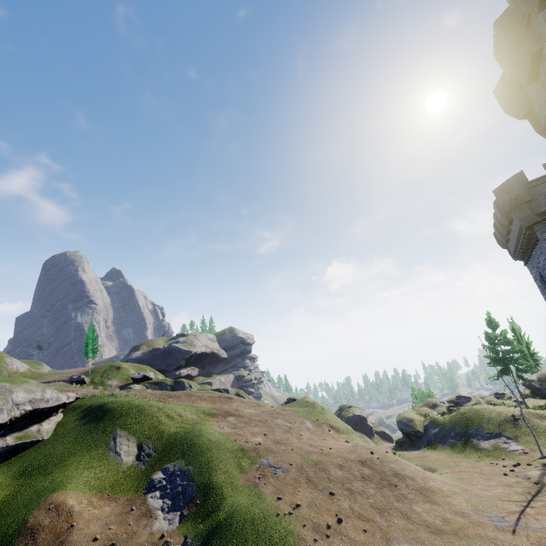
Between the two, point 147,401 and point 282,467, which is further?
point 147,401

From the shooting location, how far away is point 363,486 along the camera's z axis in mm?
16234

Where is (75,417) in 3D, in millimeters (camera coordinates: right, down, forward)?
(-19589, 14343, 27078)

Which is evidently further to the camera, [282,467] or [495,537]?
[282,467]

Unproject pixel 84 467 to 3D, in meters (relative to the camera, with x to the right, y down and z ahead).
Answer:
(-14.16, 14.54, 20.45)

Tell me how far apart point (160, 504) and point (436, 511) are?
53.1 ft

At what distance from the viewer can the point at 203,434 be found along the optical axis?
23641 millimetres

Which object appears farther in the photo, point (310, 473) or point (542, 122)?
point (310, 473)

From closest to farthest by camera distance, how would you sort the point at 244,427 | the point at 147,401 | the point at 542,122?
the point at 542,122, the point at 244,427, the point at 147,401

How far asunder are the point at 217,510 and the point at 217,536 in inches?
70.9

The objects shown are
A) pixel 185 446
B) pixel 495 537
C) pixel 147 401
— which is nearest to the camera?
pixel 495 537

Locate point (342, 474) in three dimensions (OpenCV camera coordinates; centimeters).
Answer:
(444, 1288, 1742)

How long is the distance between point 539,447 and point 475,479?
5.23 metres

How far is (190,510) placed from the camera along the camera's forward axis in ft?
54.1

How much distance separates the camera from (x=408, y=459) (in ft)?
85.1

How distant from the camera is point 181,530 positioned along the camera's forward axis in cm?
1533

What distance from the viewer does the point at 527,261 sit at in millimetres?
22703

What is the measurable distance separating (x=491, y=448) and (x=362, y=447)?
12.1m

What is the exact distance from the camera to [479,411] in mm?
26938

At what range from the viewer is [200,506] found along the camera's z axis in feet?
54.3

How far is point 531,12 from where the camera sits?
6.86 metres

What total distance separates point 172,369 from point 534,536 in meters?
64.9

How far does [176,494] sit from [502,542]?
1764 centimetres
